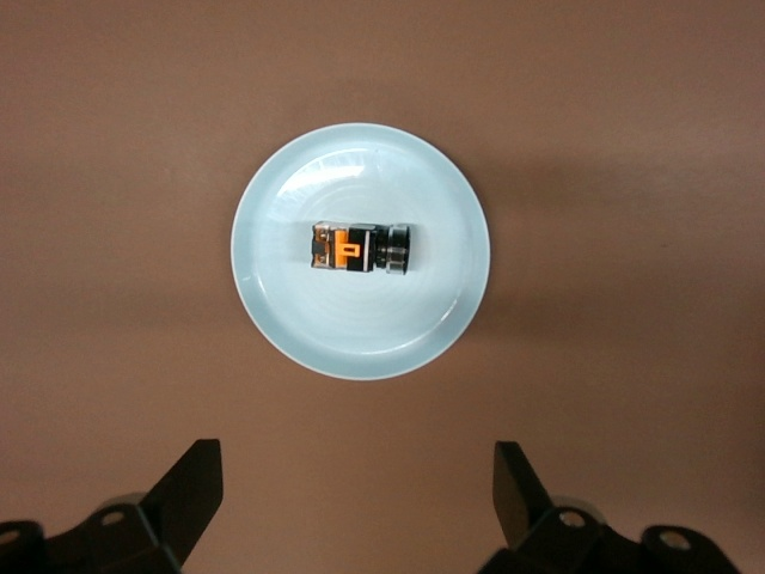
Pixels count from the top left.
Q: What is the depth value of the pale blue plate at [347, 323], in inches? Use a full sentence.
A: The z-distance from the camera to the pale blue plate at [347, 323] is 14.2 inches.
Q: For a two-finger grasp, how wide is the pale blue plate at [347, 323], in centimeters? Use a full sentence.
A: The breadth of the pale blue plate at [347, 323] is about 18.4 centimeters.
